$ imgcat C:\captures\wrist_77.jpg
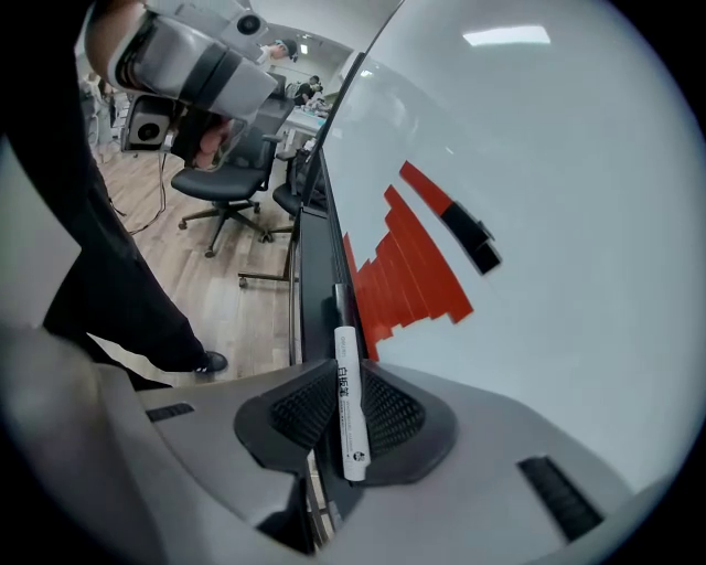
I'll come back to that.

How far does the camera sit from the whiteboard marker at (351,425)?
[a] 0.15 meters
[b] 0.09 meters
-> b
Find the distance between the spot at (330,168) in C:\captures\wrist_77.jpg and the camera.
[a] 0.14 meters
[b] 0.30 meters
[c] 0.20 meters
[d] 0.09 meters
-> b
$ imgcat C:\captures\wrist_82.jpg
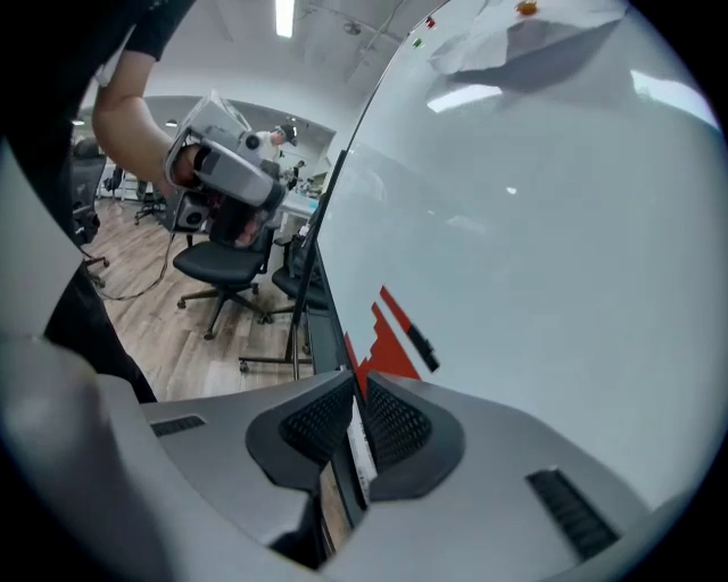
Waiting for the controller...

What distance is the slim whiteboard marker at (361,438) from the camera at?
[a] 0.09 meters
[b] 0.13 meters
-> b
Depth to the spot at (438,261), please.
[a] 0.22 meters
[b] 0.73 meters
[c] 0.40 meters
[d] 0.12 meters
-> d
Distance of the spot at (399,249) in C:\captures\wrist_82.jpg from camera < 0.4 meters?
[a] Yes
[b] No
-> a
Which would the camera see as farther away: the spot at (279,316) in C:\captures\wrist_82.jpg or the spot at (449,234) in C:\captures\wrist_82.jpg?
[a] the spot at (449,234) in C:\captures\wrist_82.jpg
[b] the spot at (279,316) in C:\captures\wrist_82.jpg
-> b
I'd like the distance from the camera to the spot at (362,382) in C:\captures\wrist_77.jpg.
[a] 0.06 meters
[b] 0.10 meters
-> b
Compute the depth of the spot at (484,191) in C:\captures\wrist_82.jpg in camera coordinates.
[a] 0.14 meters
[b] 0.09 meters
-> b
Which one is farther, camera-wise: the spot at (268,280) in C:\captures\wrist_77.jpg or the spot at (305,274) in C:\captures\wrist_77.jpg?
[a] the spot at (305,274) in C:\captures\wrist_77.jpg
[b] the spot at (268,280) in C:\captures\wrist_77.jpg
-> b
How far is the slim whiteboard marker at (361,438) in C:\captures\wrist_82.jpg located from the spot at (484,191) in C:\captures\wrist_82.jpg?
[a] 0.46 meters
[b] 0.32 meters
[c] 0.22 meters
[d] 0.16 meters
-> c
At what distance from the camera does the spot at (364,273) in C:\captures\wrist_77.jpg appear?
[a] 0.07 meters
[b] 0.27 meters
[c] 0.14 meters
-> c
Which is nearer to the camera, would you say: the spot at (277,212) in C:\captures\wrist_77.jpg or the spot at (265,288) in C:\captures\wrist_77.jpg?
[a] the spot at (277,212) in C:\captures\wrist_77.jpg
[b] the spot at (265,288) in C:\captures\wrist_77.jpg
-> b
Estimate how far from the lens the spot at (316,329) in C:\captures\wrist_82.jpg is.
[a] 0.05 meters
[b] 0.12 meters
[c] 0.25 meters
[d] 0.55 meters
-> c
